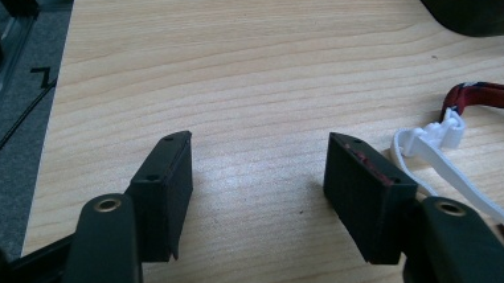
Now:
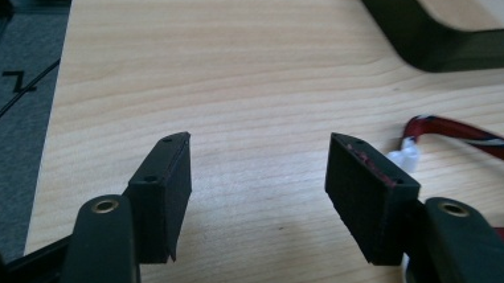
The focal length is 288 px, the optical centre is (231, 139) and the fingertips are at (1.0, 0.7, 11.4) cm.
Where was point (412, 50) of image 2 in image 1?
[452, 14]
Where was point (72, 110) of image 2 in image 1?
[76, 90]
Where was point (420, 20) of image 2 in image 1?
out of view
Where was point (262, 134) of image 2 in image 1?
[279, 109]
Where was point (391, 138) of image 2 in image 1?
[428, 110]
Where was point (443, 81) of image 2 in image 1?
[492, 46]
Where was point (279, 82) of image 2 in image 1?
[299, 53]
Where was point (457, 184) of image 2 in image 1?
out of view
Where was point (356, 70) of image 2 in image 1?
[387, 38]
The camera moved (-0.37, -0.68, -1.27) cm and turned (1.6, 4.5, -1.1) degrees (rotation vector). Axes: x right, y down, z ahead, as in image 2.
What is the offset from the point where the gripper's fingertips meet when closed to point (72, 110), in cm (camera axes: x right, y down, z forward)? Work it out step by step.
Same point in image 1: (76, 90)
Lens distortion: small
With the camera's turn undone = (76, 90) rotated by (-1.6, -4.5, 1.1) degrees = (47, 93)
Disparity in x = 47 - 72 = -25 px
Pixels from centre = 47 - 231 = -184 px
Depth = (focal length * move right - pixels from centre * move ahead) / disparity = (288 * (-0.37) - (-184) * (-1.27)) / (-25) = (-106.56 - 233.68) / (-25) = -340.24 / (-25) = 13.6 cm
Right of the camera = (x - centre x) * depth / focal length = (72 - 231) * 13.6 / 288 = -7.5 cm
Down from the camera = (y - centre y) * depth / focal length = (110 - 139) * 13.6 / 288 = -1.4 cm
Offset = (right, down, depth) - fingertips = (-7.5, -1.4, 13.6) - (1.0, 0.7, 11.4) = (-8.5, -2.1, 2.2) cm
Between the fingers? no
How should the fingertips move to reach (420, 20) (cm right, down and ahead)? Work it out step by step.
Same point in image 1: out of view, so can't triangulate
Estimated depth ~ 16.2 cm
Right of the camera = (x - centre x) * depth / focal length = (420 - 231) * 16.2 / 288 = 10.6 cm
Down from the camera = (y - centre y) * depth / focal length = (20 - 139) * 16.2 / 288 = -6.7 cm
Offset = (right, down, depth) - fingertips = (10.6, -6.7, 16.2) - (1.0, 0.7, 11.4) = (9.6, -7.4, 4.8) cm
Between the fingers? no
